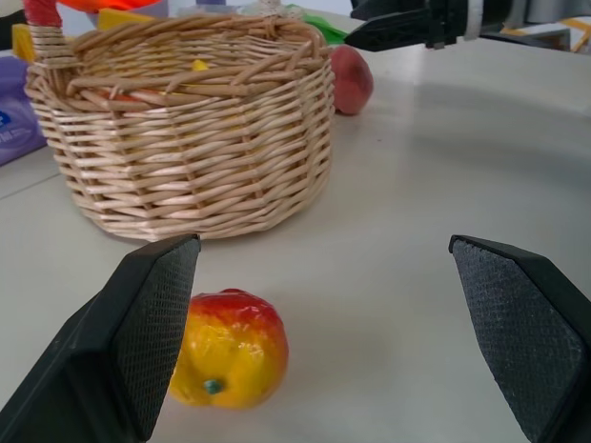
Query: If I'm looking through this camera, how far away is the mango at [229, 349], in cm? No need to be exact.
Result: 14
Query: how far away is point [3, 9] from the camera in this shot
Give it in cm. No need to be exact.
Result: 43
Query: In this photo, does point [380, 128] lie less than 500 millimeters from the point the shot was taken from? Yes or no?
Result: Yes.
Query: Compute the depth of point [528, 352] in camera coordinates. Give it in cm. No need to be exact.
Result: 7
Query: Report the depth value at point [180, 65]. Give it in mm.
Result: 337
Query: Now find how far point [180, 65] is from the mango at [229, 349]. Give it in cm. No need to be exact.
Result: 28
